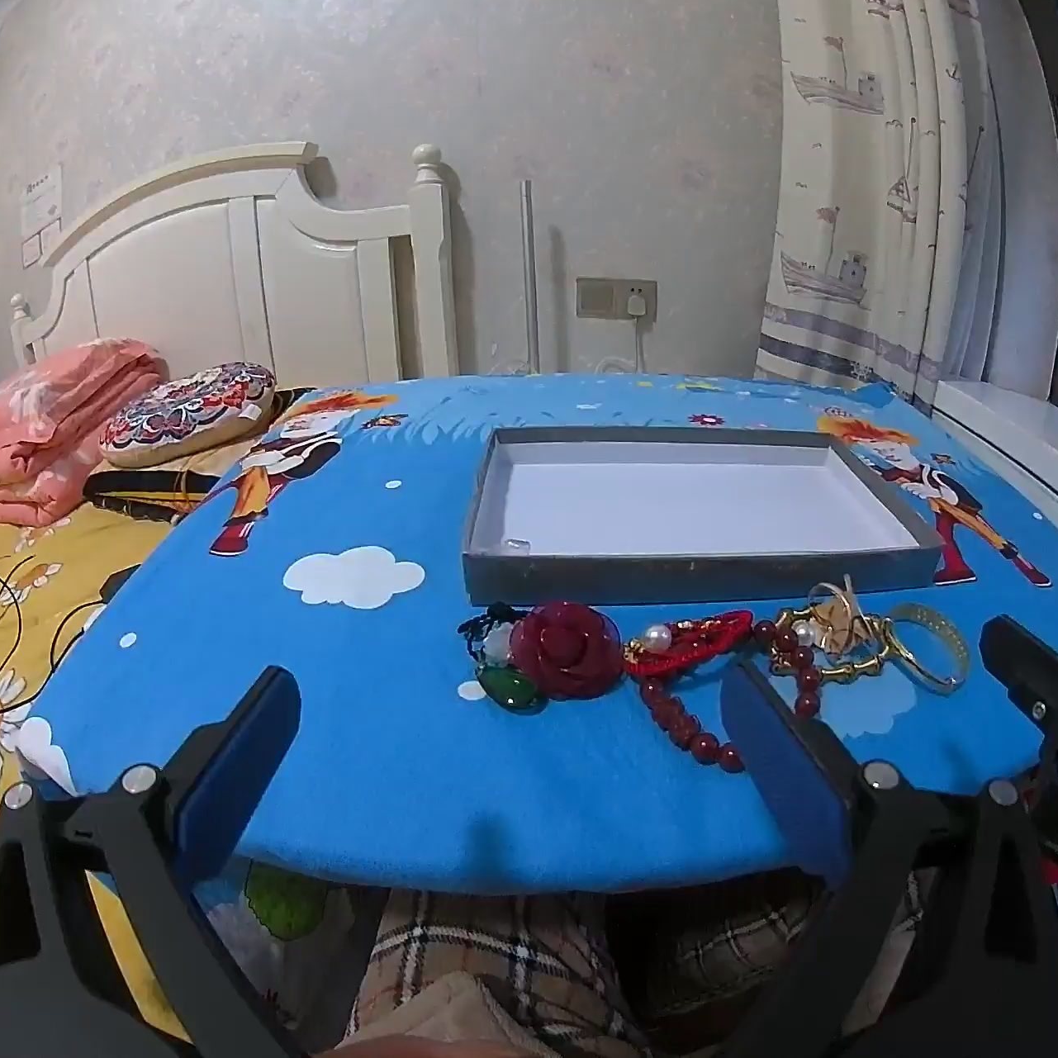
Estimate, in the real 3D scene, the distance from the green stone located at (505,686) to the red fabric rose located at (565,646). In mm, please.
About 30 mm
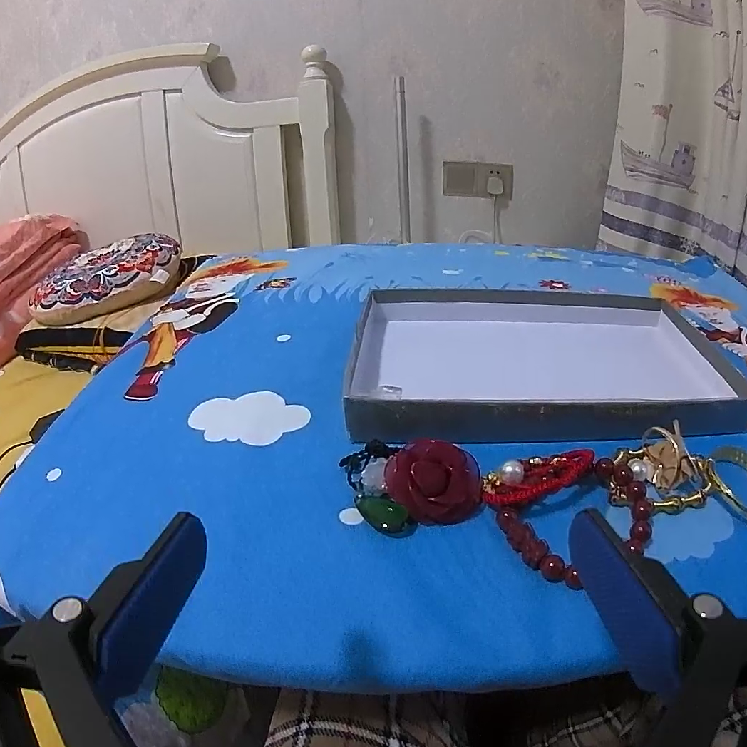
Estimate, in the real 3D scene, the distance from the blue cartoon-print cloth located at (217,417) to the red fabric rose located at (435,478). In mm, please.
About 166 mm
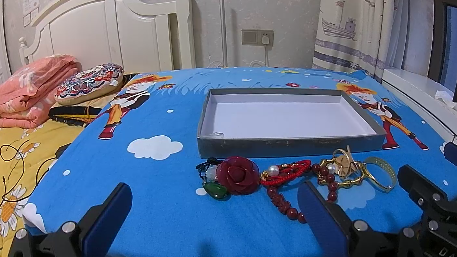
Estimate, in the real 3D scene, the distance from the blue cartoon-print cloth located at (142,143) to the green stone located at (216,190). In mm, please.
About 153 mm
